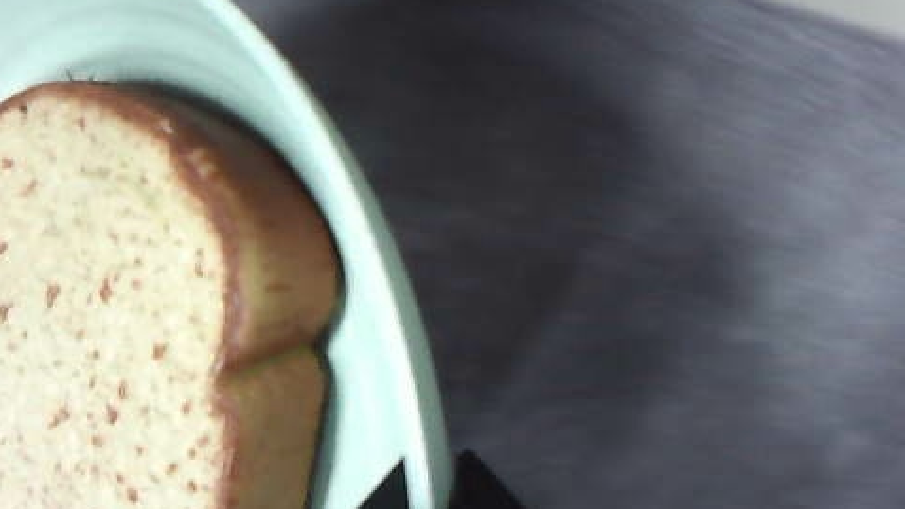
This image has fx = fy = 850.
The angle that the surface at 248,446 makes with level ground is 74°.
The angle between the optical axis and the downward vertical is 27°.
